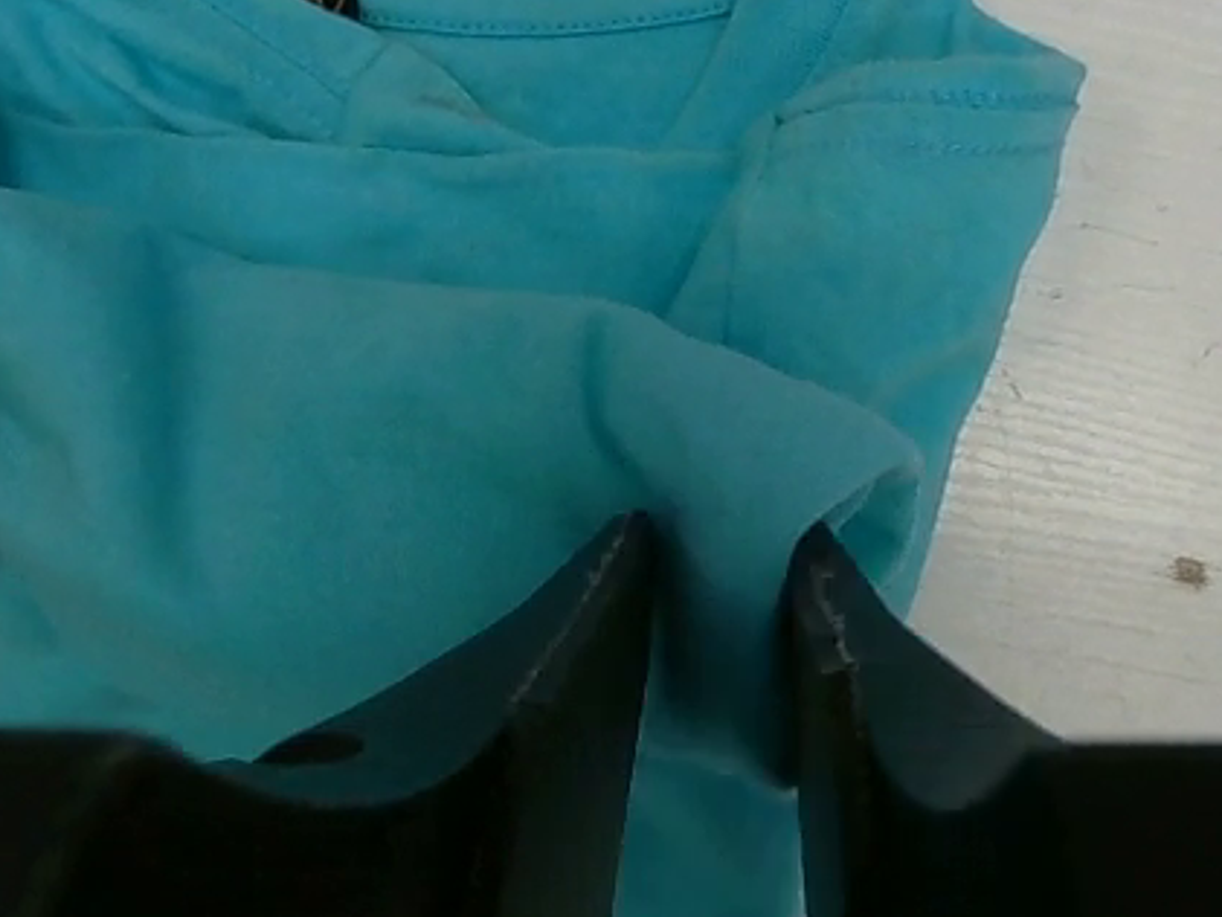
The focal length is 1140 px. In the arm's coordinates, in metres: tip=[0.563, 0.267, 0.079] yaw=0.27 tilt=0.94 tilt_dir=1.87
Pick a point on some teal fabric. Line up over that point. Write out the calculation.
Teal fabric: at (320, 314)
Where the gripper would land: (716, 547)
Gap right in the picture ≈ -0.061 m
Gap up in the picture ≈ 0.032 m
Picture right, in the arm's axes = (cos(yaw), sin(yaw)) = (cos(0.27), sin(0.27)) = (0.964, 0.267)
Picture up, in the arm's axes = (-sin(yaw), cos(yaw)) = (-0.267, 0.964)
Move = gap right * picture right + gap up * picture up = -0.061 * (0.964, 0.267) + 0.032 * (-0.267, 0.964) = (-0.067, 0.015) m
Goal = tip + move = (0.563, 0.267) + (-0.067, 0.015) = (0.496, 0.282) m
Distance to move = sqrt((-0.067)^2 + 0.015^2) = 0.069 m
Lined up already (within 0.02 m)? 0.069 >= 0.02, so no
